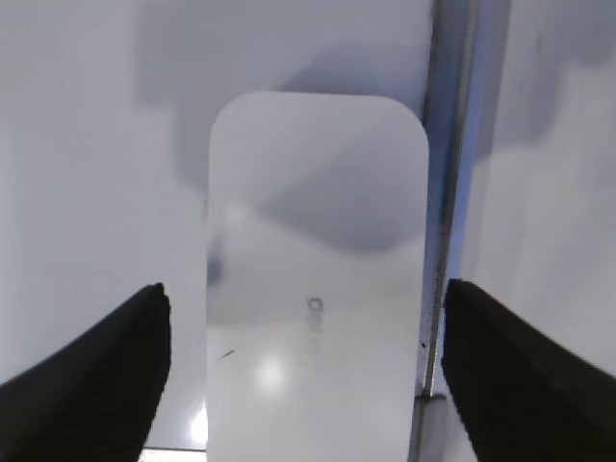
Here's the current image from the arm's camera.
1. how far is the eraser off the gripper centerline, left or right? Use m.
right by 0.004 m
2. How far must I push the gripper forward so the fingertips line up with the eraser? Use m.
0.016 m
